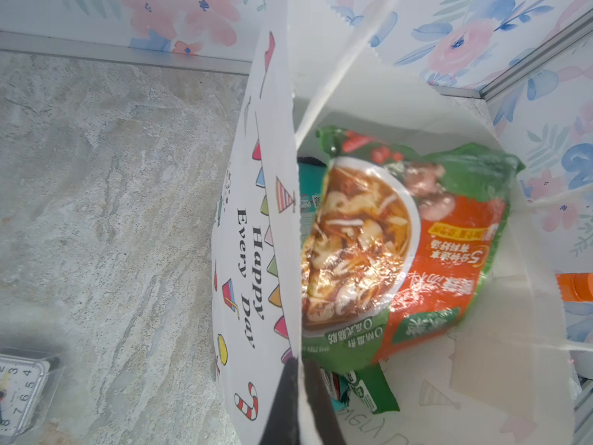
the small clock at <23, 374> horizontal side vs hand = left
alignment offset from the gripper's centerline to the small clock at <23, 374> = 24.6 centimeters left and 11.8 centimeters down
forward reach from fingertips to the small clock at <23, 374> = 8.1 centimeters
